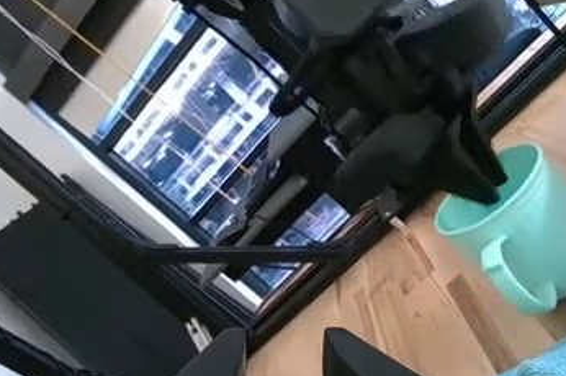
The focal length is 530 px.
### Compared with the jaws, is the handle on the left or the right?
Right.

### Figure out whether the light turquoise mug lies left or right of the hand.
Right.

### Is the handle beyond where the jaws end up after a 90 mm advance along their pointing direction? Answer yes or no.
Yes.

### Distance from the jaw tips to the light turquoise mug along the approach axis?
About 227 mm.

